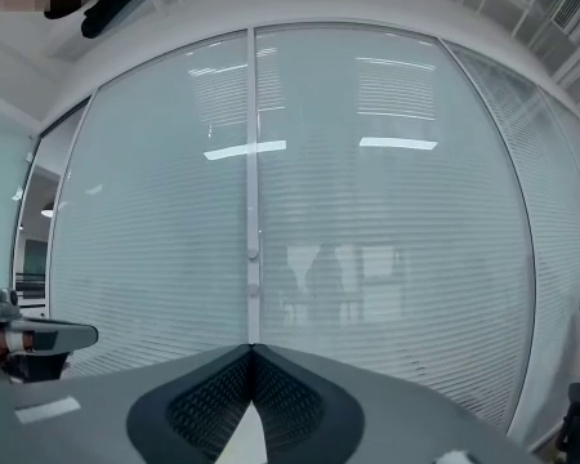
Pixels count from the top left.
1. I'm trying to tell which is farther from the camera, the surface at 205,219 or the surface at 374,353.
surface at 205,219
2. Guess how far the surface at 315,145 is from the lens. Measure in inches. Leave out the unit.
23.6
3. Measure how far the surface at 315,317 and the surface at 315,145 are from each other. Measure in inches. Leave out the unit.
20.1
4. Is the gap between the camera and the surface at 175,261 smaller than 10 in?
No
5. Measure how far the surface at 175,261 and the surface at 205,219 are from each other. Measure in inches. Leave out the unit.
6.5
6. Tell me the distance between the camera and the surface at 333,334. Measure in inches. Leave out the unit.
18.9
